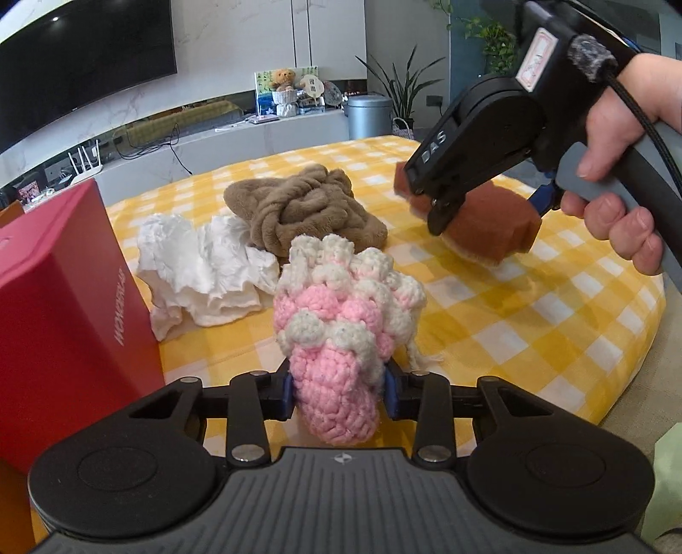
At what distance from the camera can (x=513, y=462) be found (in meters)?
0.054

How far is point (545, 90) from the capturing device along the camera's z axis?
9.9 centimetres

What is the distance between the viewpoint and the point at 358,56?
1616 millimetres

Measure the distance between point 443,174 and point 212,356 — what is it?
0.549 ft

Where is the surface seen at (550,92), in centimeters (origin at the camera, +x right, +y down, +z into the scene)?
(9.1, -8.4, 9.9)

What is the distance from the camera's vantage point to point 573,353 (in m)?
0.165

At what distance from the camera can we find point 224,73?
136.1cm

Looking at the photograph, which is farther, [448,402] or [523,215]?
[523,215]

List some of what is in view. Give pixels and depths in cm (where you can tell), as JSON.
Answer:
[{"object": "red box", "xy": [64, 307]}, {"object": "sponge", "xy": [489, 217], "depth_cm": 19.5}, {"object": "grey bin", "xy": [366, 114], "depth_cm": 143.8}, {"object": "brown knotted plush", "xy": [307, 212], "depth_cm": 22.9}, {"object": "yellow checked tablecloth", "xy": [511, 320], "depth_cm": 19.4}]

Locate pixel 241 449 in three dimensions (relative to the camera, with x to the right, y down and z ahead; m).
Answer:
(-0.022, 0.036, 0.061)

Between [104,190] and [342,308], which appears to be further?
[104,190]

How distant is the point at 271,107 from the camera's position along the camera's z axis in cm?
155.9

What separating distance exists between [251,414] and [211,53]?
184.2 centimetres

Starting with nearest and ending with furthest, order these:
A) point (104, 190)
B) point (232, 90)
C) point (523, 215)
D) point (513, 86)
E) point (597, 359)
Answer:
point (513, 86), point (597, 359), point (523, 215), point (104, 190), point (232, 90)

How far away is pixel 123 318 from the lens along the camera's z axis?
0.438 feet

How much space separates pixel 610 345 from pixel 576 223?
19.5 cm

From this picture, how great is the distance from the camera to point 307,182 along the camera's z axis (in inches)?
10.18
